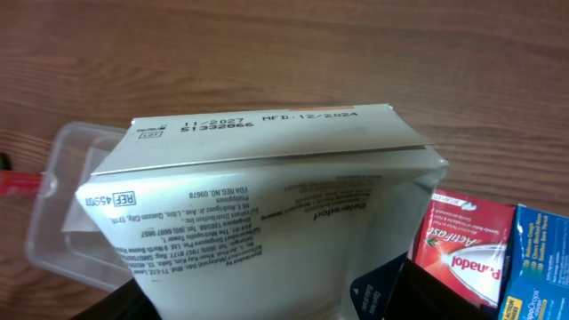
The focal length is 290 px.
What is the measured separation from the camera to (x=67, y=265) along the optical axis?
0.836ft

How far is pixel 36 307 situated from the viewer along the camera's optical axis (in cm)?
36.1

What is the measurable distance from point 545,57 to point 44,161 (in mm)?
612

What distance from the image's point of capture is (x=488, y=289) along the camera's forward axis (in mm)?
244

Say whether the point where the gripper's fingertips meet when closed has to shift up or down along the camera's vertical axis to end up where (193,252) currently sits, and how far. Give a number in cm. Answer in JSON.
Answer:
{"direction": "up", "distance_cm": 1.7}

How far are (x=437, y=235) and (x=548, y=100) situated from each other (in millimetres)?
179

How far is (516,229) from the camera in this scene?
24.7cm

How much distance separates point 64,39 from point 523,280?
0.615m

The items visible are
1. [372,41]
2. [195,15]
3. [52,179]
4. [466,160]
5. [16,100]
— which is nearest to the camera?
[52,179]

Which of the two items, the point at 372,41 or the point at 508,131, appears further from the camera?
the point at 372,41

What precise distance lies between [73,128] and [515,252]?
409 millimetres

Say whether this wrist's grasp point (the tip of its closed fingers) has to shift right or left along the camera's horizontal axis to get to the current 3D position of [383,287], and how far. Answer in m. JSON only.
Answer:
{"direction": "right", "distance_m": 0.024}

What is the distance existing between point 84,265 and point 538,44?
19.28 inches

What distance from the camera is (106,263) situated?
263 mm

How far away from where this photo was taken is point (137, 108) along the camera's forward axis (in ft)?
1.230

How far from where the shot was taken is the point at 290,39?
0.347 m

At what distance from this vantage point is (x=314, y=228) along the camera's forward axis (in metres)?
0.059

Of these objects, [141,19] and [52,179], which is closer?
[52,179]

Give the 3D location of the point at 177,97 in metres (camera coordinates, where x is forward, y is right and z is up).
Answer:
(0.366, -0.133, 0.078)

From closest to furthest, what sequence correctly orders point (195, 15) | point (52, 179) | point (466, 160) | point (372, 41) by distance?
point (52, 179), point (466, 160), point (372, 41), point (195, 15)

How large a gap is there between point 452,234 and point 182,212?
0.273 m

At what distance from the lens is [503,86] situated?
0.293 meters

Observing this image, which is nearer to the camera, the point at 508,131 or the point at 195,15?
the point at 508,131

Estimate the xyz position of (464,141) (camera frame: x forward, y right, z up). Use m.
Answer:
(0.292, 0.186, 0.017)

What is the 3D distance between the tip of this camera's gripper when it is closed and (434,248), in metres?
0.217

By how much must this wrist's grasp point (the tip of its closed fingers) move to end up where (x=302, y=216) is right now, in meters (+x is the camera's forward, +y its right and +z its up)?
(-0.038, 0.004, 0.024)

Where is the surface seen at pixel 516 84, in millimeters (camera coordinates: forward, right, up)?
(291, 239, 75)
